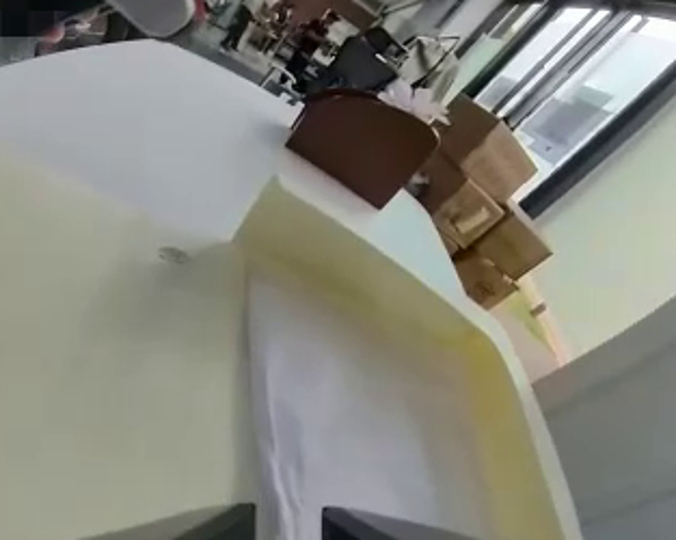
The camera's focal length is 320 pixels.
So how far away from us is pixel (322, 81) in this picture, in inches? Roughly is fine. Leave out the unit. 96
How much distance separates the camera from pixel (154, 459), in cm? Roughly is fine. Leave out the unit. 9
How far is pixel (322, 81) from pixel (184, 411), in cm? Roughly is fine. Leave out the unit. 277
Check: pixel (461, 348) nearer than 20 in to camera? Yes.
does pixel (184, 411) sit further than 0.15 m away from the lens No.
